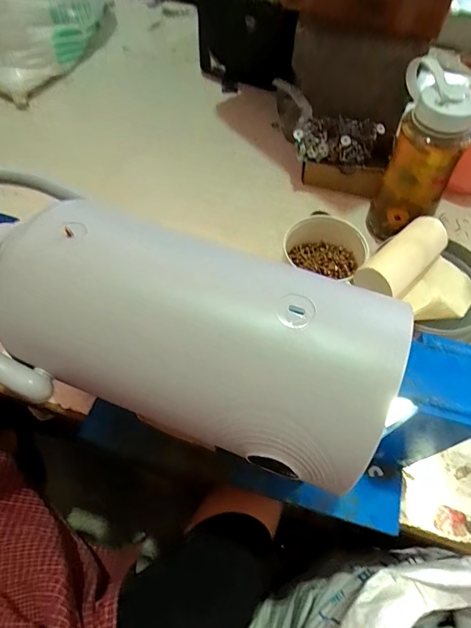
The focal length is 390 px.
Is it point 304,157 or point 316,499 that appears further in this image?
point 304,157

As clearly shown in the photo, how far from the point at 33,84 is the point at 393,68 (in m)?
0.751

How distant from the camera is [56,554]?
502mm

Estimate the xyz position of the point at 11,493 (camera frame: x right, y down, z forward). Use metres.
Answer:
(-0.316, 0.255, 0.561)

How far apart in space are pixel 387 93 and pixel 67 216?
0.587 metres

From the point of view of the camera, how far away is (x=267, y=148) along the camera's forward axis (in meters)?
0.834

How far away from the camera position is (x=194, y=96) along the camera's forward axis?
3.513 feet

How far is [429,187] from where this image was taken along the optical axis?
522 millimetres

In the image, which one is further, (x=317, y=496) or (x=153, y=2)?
(x=153, y=2)

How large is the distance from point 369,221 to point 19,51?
822 mm

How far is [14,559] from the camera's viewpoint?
0.505 metres

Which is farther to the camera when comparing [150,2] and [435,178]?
[150,2]

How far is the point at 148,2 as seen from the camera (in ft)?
3.483

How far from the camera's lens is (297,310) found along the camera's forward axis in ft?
0.827

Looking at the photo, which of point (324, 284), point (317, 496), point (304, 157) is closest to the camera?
point (324, 284)

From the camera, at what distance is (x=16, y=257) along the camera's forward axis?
0.320 metres

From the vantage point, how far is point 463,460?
43.2 centimetres

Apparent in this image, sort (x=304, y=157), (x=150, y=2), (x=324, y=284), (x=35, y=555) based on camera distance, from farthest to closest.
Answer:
(x=150, y=2)
(x=304, y=157)
(x=35, y=555)
(x=324, y=284)

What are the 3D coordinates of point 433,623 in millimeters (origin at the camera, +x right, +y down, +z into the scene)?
(277, 432, 523)

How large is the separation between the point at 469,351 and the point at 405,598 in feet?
0.920

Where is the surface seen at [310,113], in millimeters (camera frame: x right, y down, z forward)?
(124, -330, 648)

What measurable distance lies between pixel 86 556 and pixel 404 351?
59.4 centimetres

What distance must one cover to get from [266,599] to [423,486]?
0.661 metres
